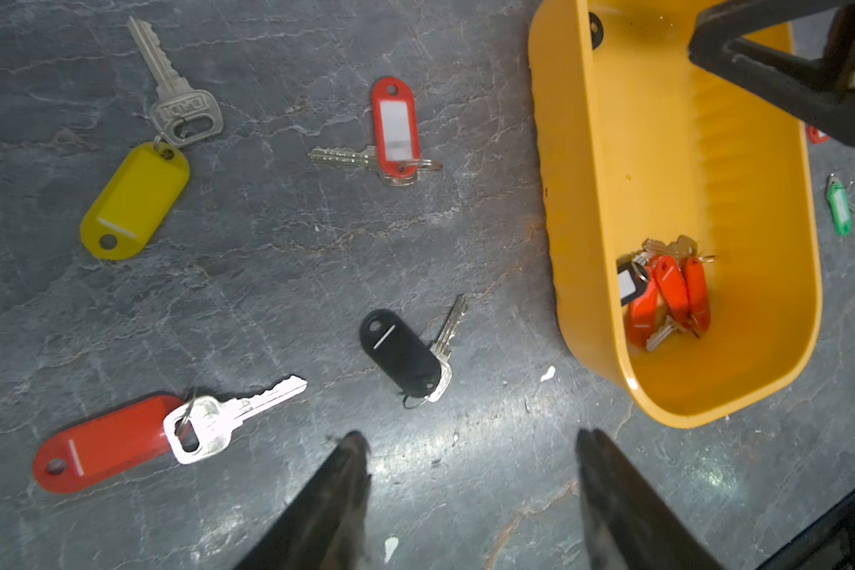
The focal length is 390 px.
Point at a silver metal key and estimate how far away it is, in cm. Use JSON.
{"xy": [217, 417], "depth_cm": 16.5}
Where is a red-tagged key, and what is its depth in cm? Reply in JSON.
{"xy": [109, 444], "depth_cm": 15.0}
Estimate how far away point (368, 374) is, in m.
0.19
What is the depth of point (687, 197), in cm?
28.2
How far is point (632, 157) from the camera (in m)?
0.26
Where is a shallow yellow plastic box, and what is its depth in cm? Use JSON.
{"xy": [670, 155], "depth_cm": 27.8}
